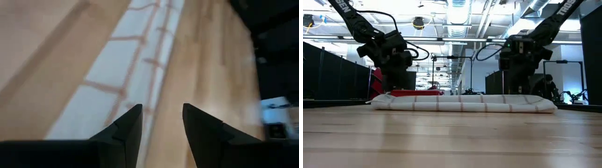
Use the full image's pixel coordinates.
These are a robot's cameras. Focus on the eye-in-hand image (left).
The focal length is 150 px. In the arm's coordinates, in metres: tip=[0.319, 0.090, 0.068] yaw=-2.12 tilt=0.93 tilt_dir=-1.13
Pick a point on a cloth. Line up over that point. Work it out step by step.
Cloth: pixel (126, 70)
Where the gripper would land: (116, 124)
Gap right in the picture: about 0.001 m
Gap up in the picture: about 0.065 m
Picture right, in the arm's axes = (cos(yaw), sin(yaw)) = (cos(-2.12), sin(-2.12)) = (-0.522, -0.853)
Picture up, in the arm's axes = (-sin(yaw), cos(yaw)) = (0.853, -0.522)
Move = gap right * picture right + gap up * picture up = 0.001 * (-0.522, -0.853) + 0.065 * (0.853, -0.522) = (0.055, -0.035) m
Target = tip + move = (0.319, 0.090) + (0.055, -0.035) = (0.374, 0.055) m
Distance to move = sqrt(0.055^2 + (-0.035)^2) = 0.065 m
Lined up before moving (within 0.02 m)? 0.065 >= 0.02, so no
